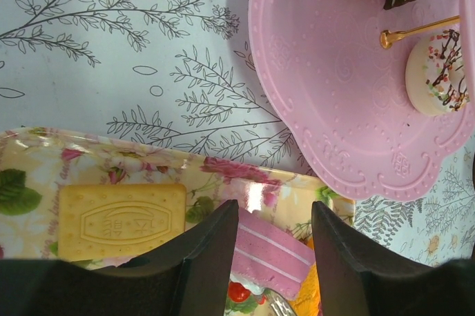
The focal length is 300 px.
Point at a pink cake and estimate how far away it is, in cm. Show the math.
Position in the image: (272, 252)
Opposite edges: (253, 282), (280, 229)
Apparent size = sqrt((280 - 253)**2 + (282 - 229)**2) = 59 px
True size ~ 3.6 cm
Depth = focal length * true size / apparent size = 300 * 3.6 / 59 = 18.3 cm
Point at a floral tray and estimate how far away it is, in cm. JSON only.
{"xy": [27, 152], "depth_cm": 12.6}
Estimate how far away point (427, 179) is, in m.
0.263
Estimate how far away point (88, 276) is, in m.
0.038
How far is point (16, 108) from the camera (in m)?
0.127
